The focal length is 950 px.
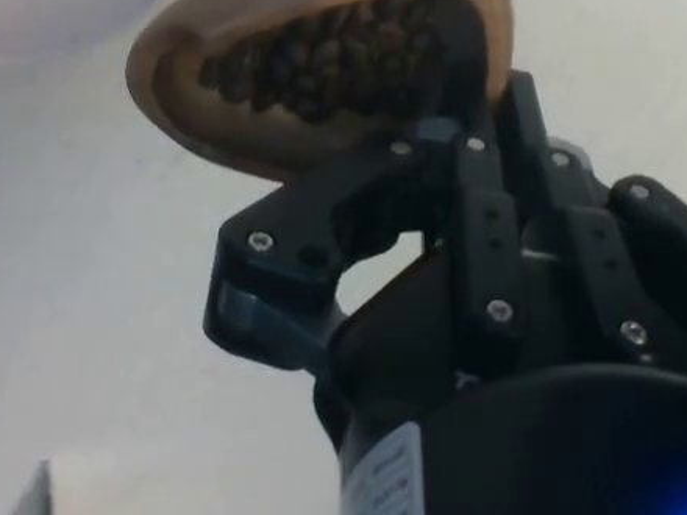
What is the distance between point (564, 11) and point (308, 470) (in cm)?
34.7

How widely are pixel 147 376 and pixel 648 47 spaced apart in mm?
319

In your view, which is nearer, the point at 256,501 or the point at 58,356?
the point at 58,356

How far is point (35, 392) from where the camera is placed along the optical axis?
0.507 m

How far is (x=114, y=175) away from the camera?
432mm

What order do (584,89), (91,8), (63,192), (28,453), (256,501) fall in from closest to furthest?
(91,8), (63,192), (584,89), (28,453), (256,501)

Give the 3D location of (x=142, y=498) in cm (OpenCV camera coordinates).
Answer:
(-12.5, 15.1, 60.0)

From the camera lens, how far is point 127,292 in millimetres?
481

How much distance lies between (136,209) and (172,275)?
4.8 cm

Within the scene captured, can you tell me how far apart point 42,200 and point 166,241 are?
0.063 m

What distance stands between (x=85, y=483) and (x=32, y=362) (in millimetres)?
112

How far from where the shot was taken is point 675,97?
1.684 ft

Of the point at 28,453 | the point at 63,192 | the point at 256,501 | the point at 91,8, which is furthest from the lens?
the point at 256,501

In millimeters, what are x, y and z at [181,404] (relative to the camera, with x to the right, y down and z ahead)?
(-93, 85, 553)

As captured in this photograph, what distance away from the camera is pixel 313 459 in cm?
63.5

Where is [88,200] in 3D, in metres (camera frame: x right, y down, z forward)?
(-0.116, -0.026, 0.436)

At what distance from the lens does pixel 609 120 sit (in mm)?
510

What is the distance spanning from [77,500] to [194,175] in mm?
244

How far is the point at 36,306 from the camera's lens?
46.8 cm

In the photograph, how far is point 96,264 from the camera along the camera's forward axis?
462mm

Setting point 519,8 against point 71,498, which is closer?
point 519,8

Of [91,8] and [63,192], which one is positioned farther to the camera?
[63,192]

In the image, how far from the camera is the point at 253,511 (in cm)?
65.1
